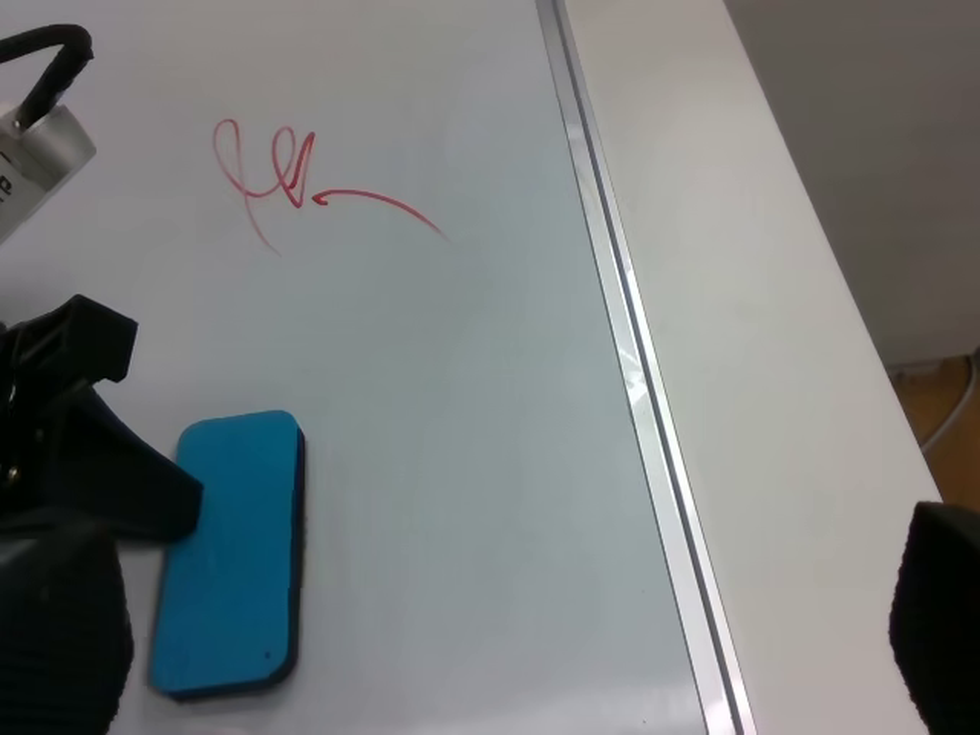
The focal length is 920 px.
the eraser max extent (cm) = 12.5
camera-to-eraser distance (cm) = 38.7
the eraser width, estimated (cm) = 5.6
farther from lens, the notes or the whiteboard = notes
